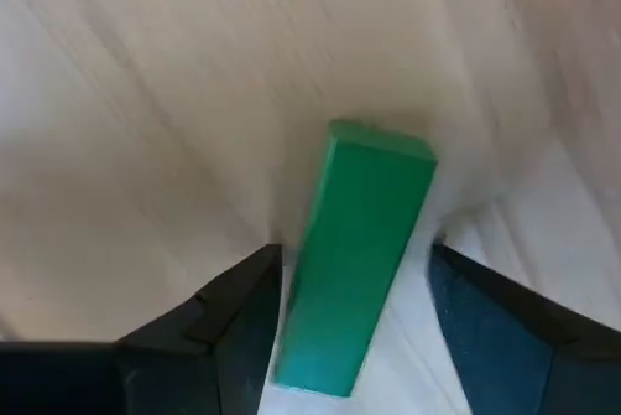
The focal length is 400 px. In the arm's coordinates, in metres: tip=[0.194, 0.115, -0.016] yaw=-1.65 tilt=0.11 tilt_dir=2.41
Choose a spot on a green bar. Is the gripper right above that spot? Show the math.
Green bar: pixel (354, 254)
Going straight down, the gripper lands at: (363, 265)
Gap right in the image ~ -0.003 m
Gap up in the image ~ 0.012 m
Image right, in the arm's axes = (cos(yaw), sin(yaw)) = (cos(-1.65), sin(-1.65)) = (-0.079, -0.997)
Image up, in the arm's axes = (-sin(yaw), cos(yaw)) = (0.997, -0.079)
Move = gap right * image right + gap up * image up = -0.003 * (-0.079, -0.997) + 0.012 * (0.997, -0.079) = (0.012, 0.002) m
Goal = tip + move = (0.194, 0.115) + (0.012, 0.002) = (0.206, 0.117) m
Distance to move = sqrt(0.012**2 + 0.002**2) = 0.012 m
Lined up (within 0.02 m)? 0.012 < 0.02, so yes
